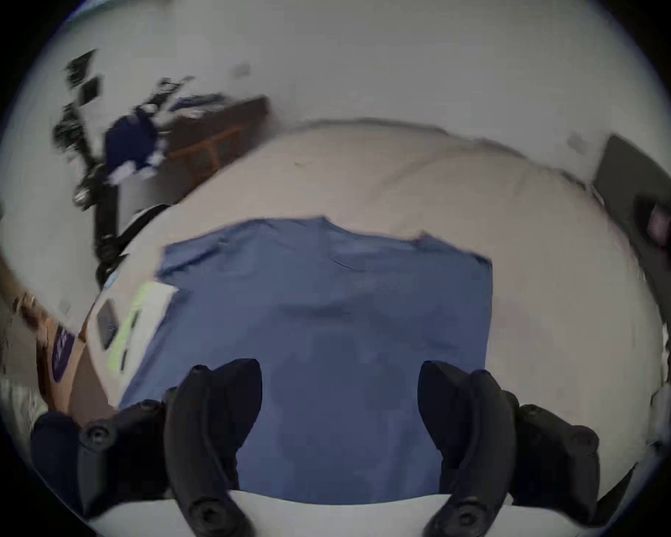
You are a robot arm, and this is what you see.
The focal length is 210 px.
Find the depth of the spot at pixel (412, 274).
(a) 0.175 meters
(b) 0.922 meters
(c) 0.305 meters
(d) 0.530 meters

(c) 0.305 meters

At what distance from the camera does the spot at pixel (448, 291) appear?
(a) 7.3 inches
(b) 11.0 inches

(b) 11.0 inches

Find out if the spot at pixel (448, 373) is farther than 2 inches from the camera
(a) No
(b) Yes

(b) Yes

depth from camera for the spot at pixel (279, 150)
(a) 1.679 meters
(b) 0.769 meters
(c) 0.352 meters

(b) 0.769 meters

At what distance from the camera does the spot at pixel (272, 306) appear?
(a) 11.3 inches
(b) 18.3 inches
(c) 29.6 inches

(a) 11.3 inches

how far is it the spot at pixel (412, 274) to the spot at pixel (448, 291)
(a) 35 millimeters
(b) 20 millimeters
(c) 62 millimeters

(c) 62 millimeters

